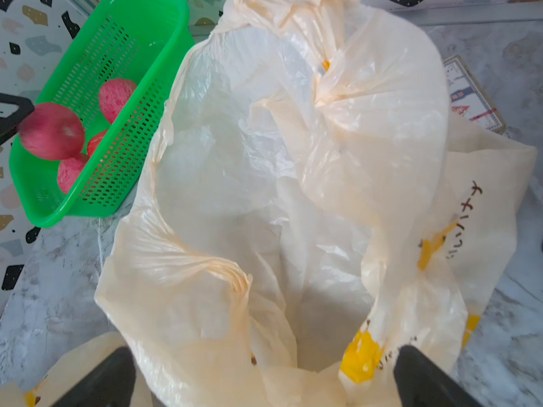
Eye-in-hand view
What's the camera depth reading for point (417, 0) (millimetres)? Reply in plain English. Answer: It's about 338 mm away.
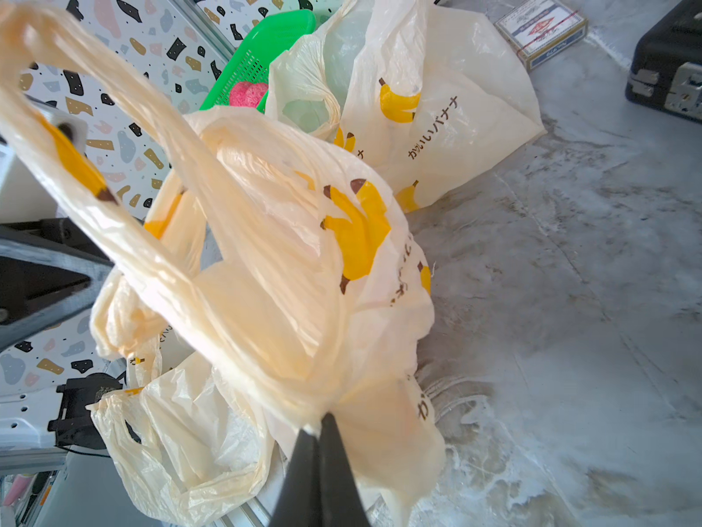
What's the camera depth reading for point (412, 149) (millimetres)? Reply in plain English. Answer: It's about 330 mm away.
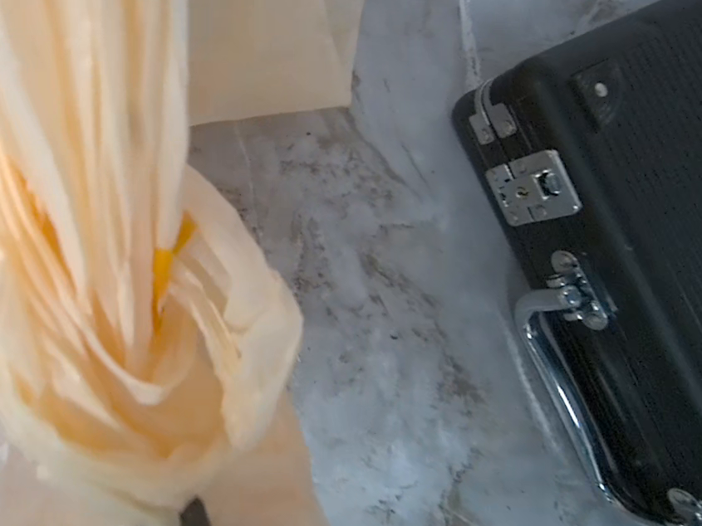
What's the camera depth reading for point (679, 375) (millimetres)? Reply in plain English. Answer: It's about 280 mm away.
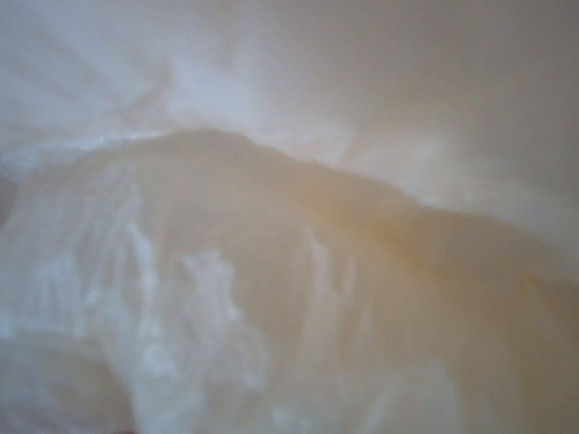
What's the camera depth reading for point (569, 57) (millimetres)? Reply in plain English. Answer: It's about 90 mm away.
